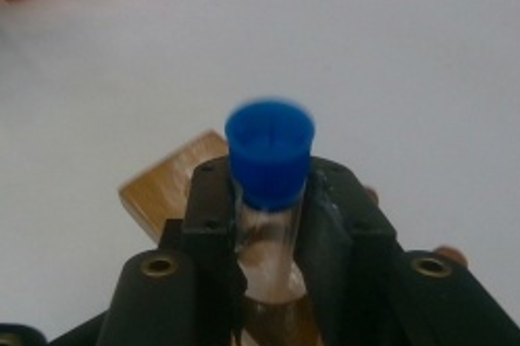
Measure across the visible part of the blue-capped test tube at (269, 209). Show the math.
True size ~ 4.0 cm
Edges: (269, 101), (269, 303)
Size in pixels = 303 - 101 = 202 px
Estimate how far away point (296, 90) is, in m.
0.274
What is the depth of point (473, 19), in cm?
30.7
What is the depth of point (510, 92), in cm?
26.1
